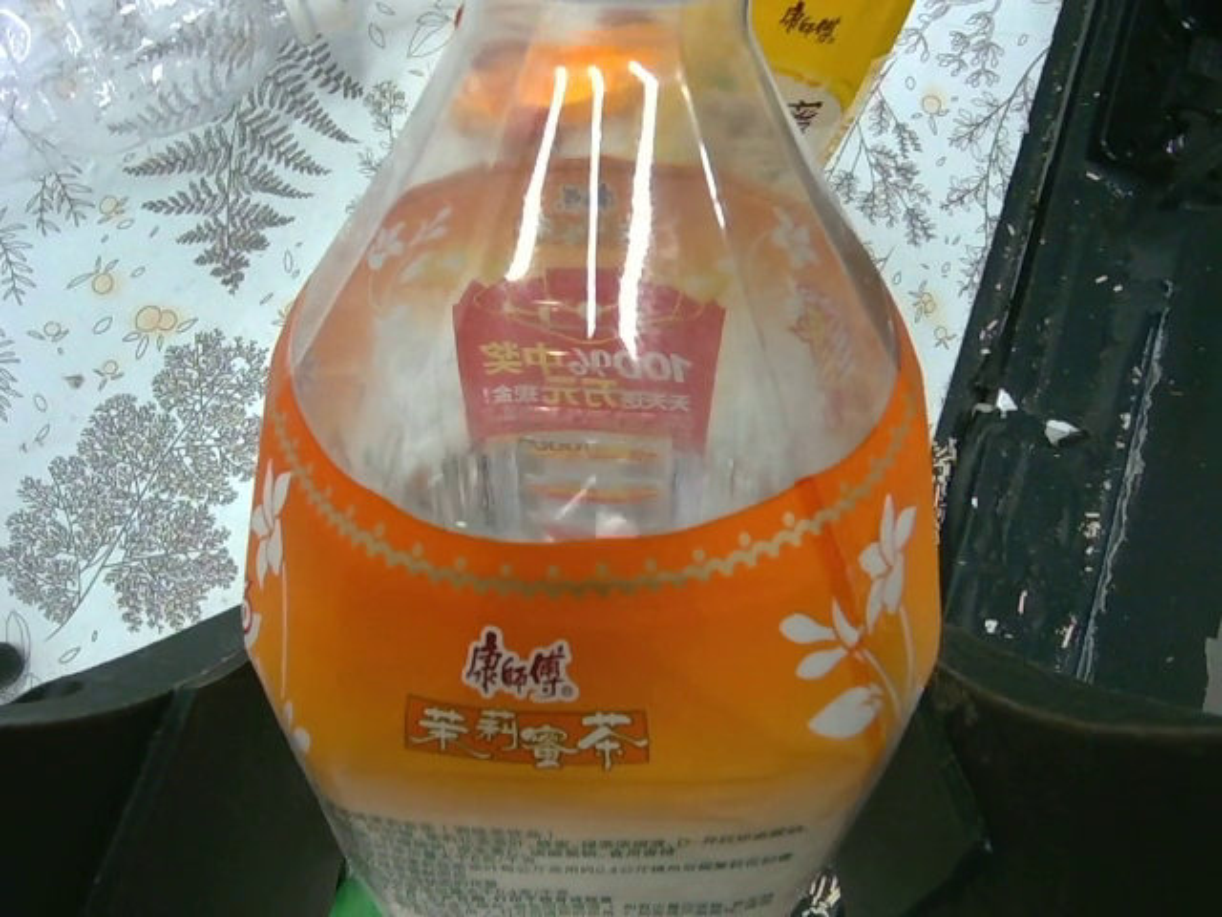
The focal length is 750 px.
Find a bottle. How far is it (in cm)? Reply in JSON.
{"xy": [592, 602], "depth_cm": 5.9}
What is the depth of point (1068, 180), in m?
0.344
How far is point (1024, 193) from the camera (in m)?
0.340
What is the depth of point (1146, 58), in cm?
35.0
